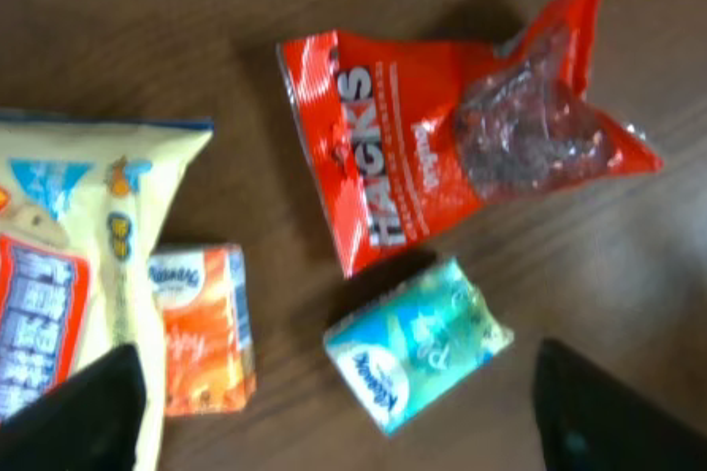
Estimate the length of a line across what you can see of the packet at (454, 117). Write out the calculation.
Real size ~ 13.6 cm
Edge pixels: (309, 161), (587, 78)
Size in the image = sqrt((587 - 309)**2 + (161 - 78)**2) = 290 px
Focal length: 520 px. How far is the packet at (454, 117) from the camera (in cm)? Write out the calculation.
Depth = focal length * real size / size in the image = 520 * 13.6 / 290 = 24.4 cm
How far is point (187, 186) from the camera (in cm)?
26.2
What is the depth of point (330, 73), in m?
0.241
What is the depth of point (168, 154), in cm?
20.4
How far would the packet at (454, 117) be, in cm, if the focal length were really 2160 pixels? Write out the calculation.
Depth = focal length * real size / size in the image = 2160 * 13.6 / 290 = 101.3 cm
